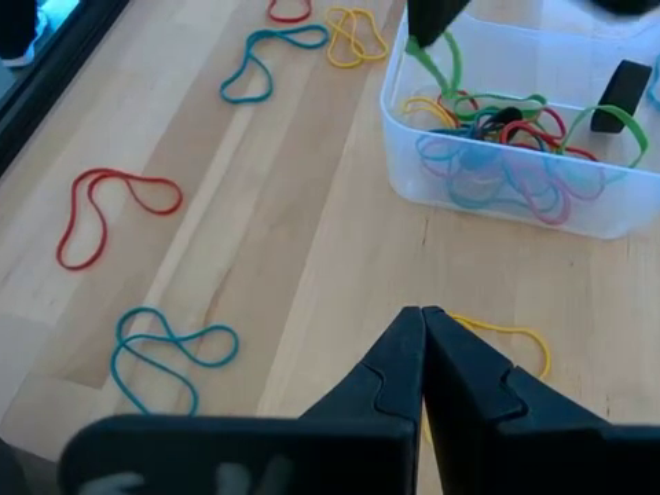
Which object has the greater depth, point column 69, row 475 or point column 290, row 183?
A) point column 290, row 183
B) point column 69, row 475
A)
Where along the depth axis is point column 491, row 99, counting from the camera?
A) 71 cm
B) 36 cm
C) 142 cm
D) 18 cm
B)
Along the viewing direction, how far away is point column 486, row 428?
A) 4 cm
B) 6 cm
B)
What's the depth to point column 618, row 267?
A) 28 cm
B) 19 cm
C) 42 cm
A)
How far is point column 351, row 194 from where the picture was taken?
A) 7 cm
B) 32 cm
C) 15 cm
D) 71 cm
B)
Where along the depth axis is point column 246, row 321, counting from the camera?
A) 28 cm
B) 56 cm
A)
